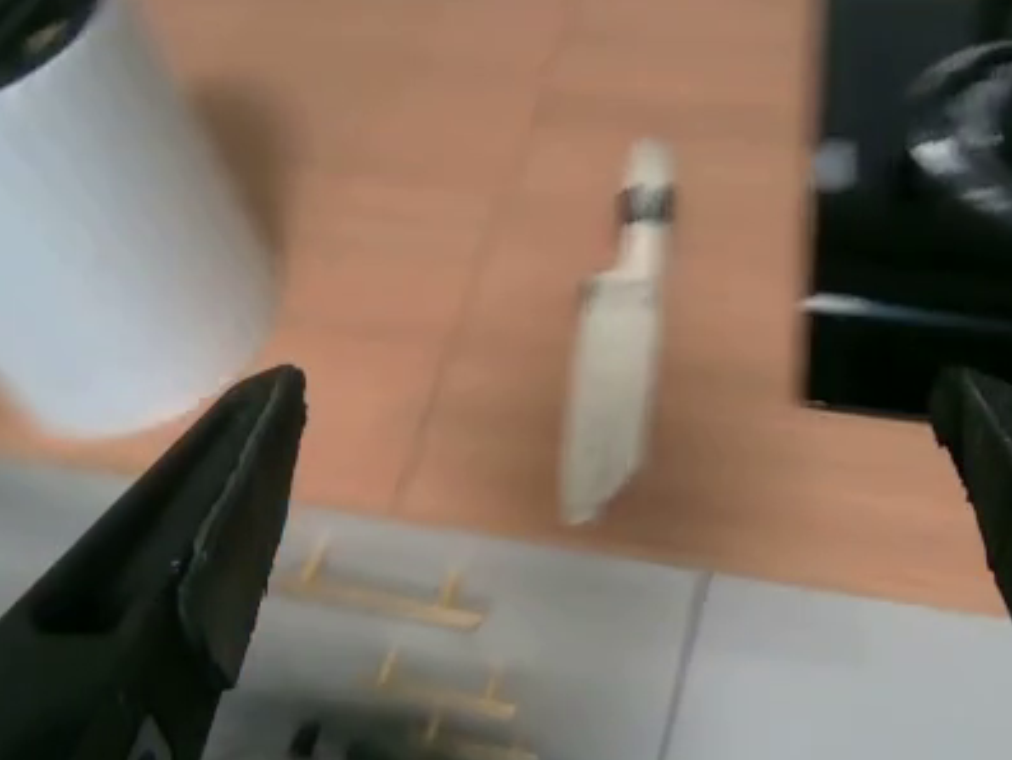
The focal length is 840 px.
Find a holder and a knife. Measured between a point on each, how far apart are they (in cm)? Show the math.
Holder: at (19, 190), depth ≈ 33.5 cm
Knife: at (613, 343), depth ≈ 45.2 cm
Offset in the image plane ≈ 25.2 cm
Depth offset = 45.2 − 33.5 = 11.7 cm
Straight-line distance = √(offset in the image plane² + depth offset²) = √(25.2² + 11.7²) = 27.8 cm
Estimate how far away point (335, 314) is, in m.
0.486
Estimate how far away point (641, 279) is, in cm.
47.1
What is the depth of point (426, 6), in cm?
63.3
